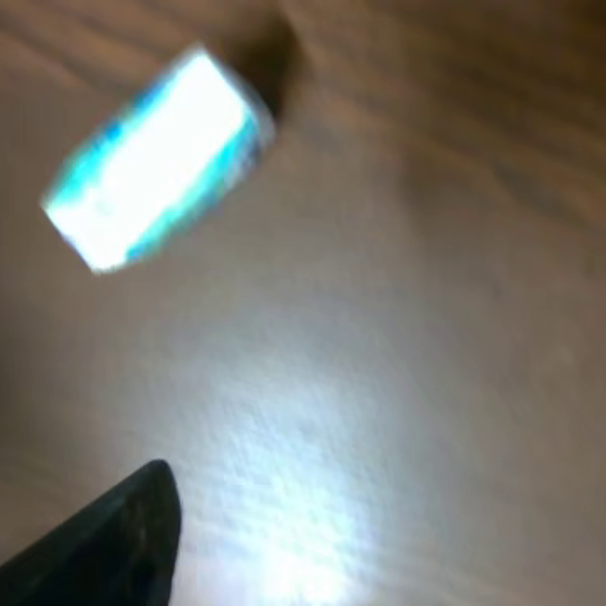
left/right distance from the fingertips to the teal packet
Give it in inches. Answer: 2.9 in left
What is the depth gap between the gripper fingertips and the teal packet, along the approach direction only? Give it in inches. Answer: 3.9 in
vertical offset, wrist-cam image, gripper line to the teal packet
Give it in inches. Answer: 1.4 in up
